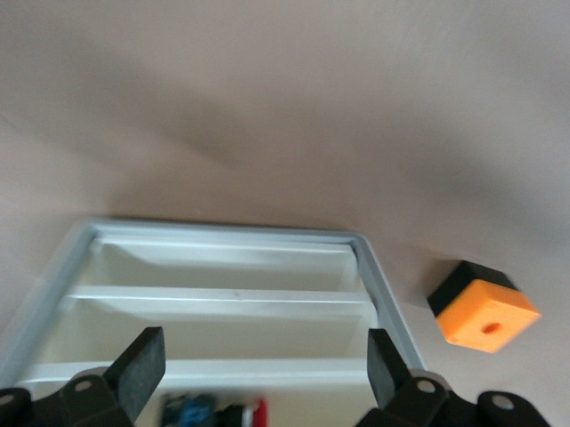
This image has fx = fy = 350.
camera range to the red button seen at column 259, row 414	25.9 centimetres.
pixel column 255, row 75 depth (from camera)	27.7 centimetres.
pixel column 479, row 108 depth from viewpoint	30.6 centimetres.
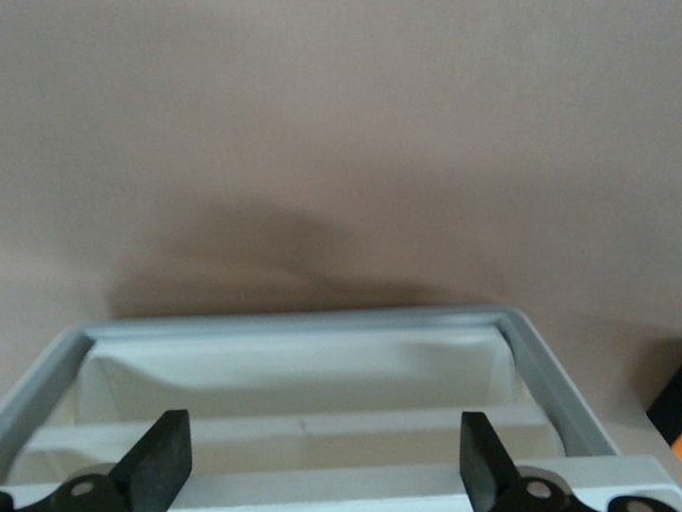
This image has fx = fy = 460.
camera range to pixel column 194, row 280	28.5 centimetres.
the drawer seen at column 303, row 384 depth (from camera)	29.8 centimetres.
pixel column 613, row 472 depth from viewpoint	16.3 centimetres.
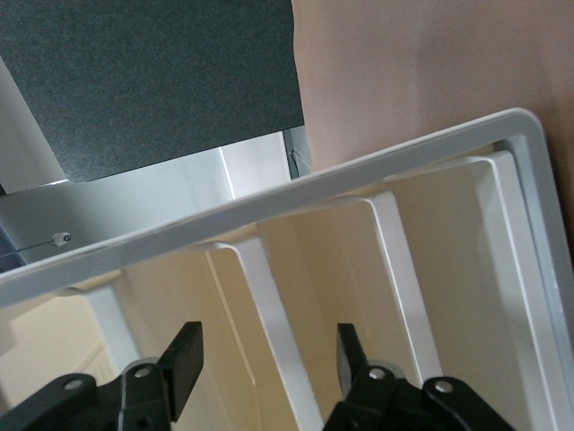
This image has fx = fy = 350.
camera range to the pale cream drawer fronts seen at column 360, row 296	23.3 centimetres.
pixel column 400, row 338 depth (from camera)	18.7 centimetres.
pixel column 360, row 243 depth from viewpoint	20.1 centimetres.
